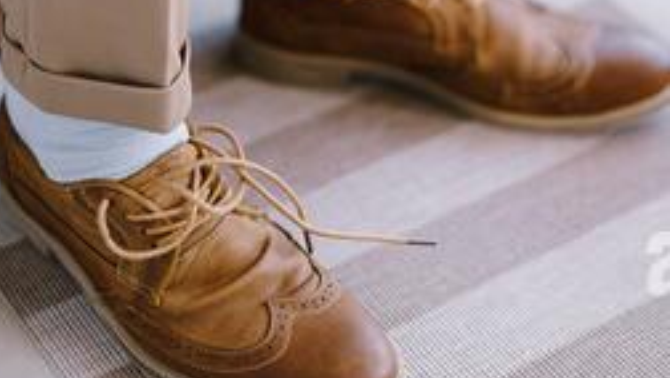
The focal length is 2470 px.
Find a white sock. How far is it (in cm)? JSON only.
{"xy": [86, 142], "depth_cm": 138.7}
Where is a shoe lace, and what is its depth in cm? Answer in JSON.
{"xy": [214, 200], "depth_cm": 139.3}
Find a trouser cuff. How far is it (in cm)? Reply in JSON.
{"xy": [99, 94], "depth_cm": 134.6}
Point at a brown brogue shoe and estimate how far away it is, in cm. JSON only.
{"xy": [211, 283], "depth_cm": 137.3}
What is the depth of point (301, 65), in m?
1.613
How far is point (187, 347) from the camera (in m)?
1.370
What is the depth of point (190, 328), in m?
1.371
